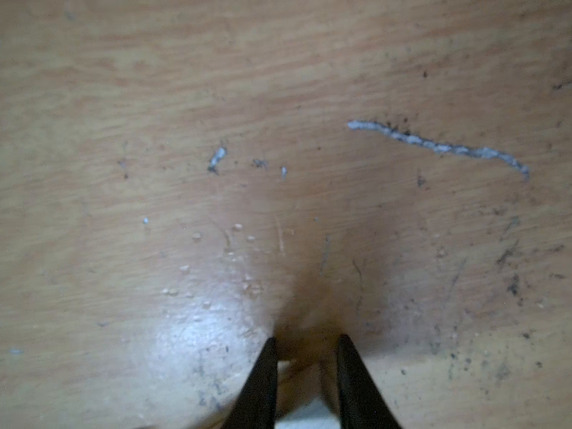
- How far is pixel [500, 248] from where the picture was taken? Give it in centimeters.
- Approx. 8.2 centimeters
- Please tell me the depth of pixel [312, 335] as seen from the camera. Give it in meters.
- Approx. 0.094 meters
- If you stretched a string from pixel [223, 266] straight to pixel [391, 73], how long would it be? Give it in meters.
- Approx. 0.084 meters
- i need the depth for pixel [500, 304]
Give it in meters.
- Approx. 0.086 meters
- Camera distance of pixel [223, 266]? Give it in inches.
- Approx. 3.6 inches
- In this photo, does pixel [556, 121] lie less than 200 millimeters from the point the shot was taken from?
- Yes
